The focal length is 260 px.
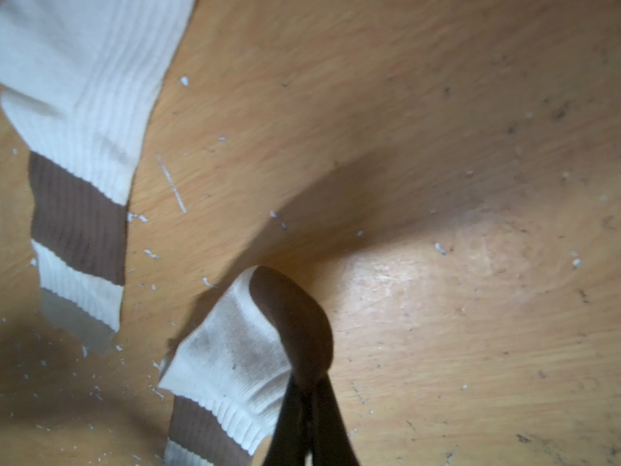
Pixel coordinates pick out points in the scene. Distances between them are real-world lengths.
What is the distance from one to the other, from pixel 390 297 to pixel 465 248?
39 millimetres

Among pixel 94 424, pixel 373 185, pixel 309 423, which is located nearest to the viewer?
pixel 309 423

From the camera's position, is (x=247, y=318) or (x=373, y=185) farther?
(x=247, y=318)

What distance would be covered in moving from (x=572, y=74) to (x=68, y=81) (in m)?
0.22

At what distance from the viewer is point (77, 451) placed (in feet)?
0.95

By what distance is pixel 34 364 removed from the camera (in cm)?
24.9

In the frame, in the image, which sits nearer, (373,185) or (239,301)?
(373,185)

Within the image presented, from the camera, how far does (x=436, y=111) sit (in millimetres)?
102

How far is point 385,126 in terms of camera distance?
10.7 centimetres

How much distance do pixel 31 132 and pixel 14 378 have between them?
0.943 ft

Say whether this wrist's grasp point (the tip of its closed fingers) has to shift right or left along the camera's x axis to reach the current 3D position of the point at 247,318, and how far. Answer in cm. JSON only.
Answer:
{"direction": "left", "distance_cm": 3.2}

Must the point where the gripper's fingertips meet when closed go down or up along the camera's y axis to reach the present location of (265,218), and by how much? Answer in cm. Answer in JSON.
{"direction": "up", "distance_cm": 5.7}

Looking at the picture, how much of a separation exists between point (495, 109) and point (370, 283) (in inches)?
3.24

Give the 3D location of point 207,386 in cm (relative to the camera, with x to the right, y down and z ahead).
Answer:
(-7.1, 9.9, 17.7)

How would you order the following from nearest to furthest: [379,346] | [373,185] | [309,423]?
1. [309,423]
2. [373,185]
3. [379,346]

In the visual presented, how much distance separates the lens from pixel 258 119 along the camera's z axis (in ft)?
0.39

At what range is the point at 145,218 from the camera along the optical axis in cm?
15.3

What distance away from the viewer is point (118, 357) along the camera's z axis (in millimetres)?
208

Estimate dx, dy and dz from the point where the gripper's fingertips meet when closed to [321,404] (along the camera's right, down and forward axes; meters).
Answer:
(0.007, -0.005, -0.021)

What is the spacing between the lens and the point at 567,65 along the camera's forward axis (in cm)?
8.9

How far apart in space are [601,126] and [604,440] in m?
0.14

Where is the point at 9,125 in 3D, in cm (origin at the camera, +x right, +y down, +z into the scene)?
(-19.3, -6.4, 15.8)

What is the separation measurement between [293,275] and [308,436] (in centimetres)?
7.7

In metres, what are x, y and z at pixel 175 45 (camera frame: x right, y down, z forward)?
(-0.062, -0.080, 0.116)

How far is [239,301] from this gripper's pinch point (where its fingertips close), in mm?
63

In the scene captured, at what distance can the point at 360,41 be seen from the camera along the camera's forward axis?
0.10 m

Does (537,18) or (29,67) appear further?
(29,67)
